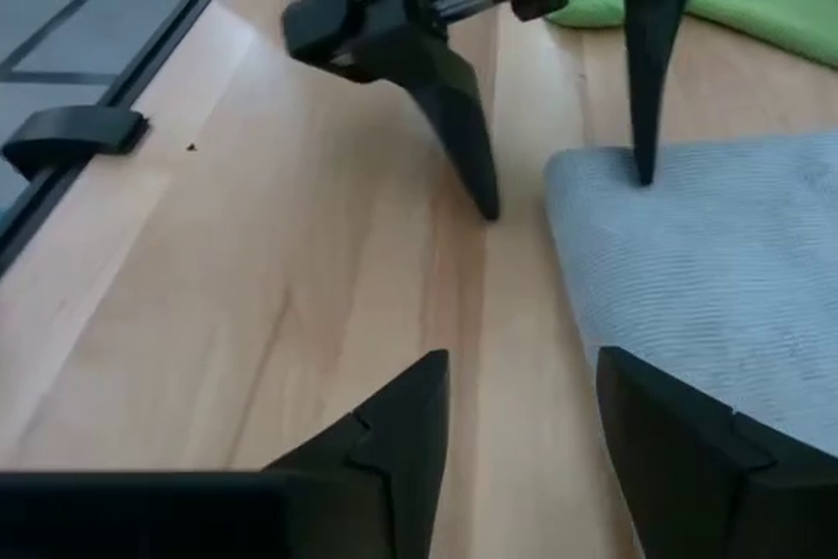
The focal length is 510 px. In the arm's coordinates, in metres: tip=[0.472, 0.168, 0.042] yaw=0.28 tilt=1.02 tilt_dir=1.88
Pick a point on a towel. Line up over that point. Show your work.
Towel: at (782, 295)
Going straight down, the gripper lands at: (520, 445)
Offset right in the picture: about 0.090 m
Offset up in the picture: about 0.046 m
Picture right, in the arm's axes = (cos(yaw), sin(yaw)) = (cos(0.28), sin(0.28)) = (0.961, 0.276)
Picture up, in the arm's axes = (-sin(yaw), cos(yaw)) = (-0.276, 0.961)
Move = offset right * picture right + offset up * picture up = 0.090 * (0.961, 0.276) + 0.046 * (-0.276, 0.961) = (0.074, 0.069) m
Goal = tip + move = (0.472, 0.168) + (0.074, 0.069) = (0.546, 0.237) m
Distance to move = sqrt(0.074^2 + 0.069^2) = 0.101 m
Lined up before the move (within 0.02 m)? 0.101 >= 0.02, so no
